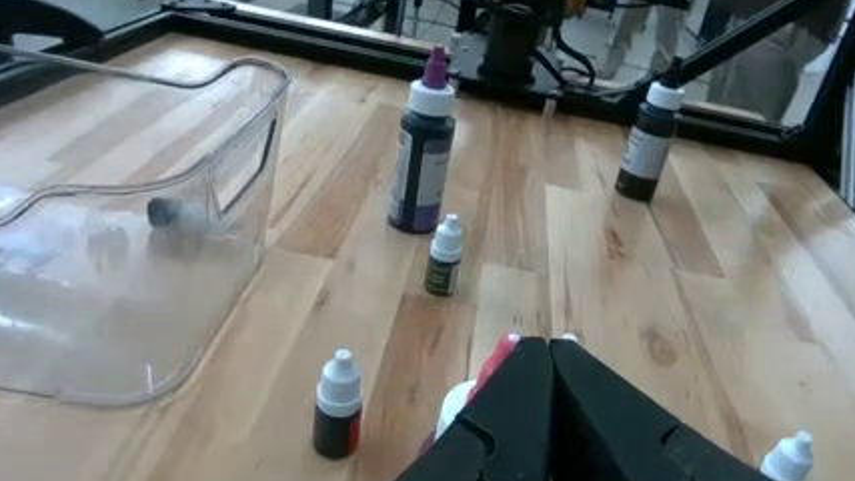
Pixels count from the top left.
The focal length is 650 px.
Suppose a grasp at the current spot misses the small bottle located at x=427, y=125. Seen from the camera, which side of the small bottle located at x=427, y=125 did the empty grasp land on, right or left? Right
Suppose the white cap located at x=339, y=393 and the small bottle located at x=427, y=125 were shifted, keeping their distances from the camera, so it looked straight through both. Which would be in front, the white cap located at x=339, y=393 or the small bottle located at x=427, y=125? The white cap
